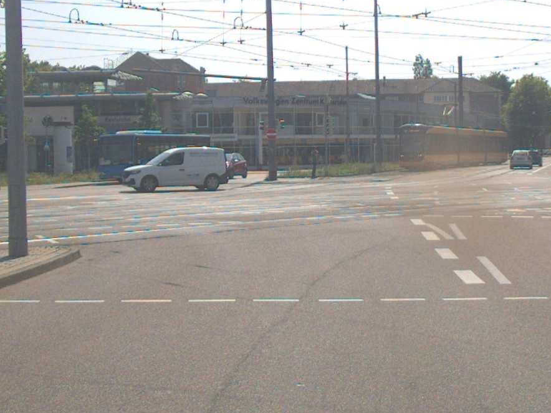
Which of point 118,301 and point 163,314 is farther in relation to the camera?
point 118,301

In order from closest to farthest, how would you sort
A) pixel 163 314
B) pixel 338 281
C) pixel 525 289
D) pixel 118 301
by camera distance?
pixel 163 314 → pixel 118 301 → pixel 525 289 → pixel 338 281

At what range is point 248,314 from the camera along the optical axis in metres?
9.89

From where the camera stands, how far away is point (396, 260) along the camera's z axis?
1511 centimetres

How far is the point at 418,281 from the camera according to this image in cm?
1273

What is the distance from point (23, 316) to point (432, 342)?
403 centimetres

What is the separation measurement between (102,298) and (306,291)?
231cm

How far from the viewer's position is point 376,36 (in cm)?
7617

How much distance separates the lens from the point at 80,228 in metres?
21.3

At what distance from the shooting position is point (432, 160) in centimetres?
7617

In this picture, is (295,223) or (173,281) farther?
(295,223)

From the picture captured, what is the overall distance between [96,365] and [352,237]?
11228mm

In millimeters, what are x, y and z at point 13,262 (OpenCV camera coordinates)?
(-3456, 699, 13600)

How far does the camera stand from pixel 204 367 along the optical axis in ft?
24.8

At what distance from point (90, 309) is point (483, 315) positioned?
3908 millimetres

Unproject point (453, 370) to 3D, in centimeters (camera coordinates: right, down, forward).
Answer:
(129, 114, 728)

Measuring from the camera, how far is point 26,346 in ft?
27.1

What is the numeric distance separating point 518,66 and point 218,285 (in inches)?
1923

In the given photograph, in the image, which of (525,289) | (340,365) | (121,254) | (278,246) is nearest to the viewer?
(340,365)

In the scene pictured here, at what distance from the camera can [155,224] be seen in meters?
22.1

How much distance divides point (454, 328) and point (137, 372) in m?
3.29

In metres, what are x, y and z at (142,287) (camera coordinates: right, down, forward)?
(-1.56, 0.91, 12.08)

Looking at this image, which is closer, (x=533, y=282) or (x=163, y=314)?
(x=163, y=314)
